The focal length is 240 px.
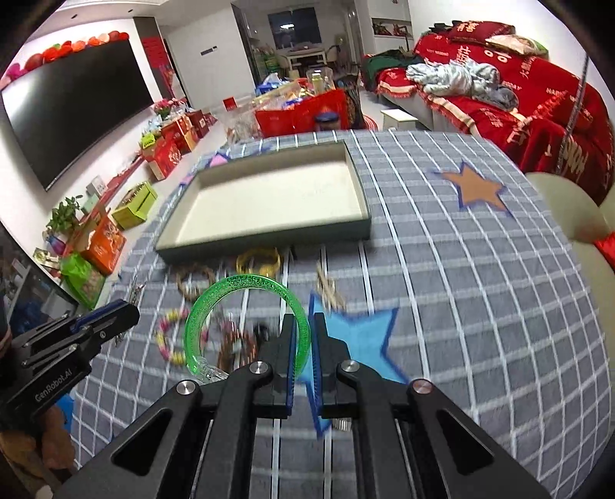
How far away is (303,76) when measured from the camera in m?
3.83

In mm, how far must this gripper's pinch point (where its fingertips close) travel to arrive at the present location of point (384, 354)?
103

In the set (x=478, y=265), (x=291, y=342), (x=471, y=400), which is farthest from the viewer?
(x=478, y=265)

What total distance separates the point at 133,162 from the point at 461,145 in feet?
7.93

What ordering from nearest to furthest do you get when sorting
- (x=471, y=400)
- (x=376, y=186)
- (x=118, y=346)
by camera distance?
(x=471, y=400) → (x=118, y=346) → (x=376, y=186)

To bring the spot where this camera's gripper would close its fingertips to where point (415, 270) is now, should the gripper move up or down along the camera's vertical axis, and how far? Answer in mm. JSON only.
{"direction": "up", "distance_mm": 28}

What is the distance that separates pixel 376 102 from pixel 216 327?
2.98 meters

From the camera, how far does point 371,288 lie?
23.1cm

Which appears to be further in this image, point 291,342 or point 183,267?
point 183,267

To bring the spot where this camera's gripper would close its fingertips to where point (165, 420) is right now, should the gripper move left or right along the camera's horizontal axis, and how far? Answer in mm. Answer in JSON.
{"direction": "left", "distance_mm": 41}

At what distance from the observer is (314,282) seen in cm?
24.9

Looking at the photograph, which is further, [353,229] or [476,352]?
[353,229]

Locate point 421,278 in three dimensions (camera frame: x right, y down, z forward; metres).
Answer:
(0.126, 0.017, 0.225)

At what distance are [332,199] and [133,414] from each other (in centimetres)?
38.4

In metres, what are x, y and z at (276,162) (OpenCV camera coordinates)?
(-0.044, -0.183, 0.402)

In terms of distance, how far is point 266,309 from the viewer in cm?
23.9

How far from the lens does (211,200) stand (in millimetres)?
391

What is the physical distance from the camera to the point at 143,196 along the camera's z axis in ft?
5.06

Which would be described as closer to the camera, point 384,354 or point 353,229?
point 384,354

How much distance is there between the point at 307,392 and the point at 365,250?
16.4 cm

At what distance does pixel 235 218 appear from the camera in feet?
1.11

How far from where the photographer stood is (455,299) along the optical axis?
0.20 meters

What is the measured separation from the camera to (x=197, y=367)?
122mm

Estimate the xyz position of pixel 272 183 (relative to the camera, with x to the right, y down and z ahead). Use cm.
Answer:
(-4.7, -13.3, 37.9)

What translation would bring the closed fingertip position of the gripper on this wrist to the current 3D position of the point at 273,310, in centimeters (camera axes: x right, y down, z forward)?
(-2.9, 1.2, 10.8)

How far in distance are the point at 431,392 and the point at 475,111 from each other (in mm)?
1390

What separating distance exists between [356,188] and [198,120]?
116.07 inches
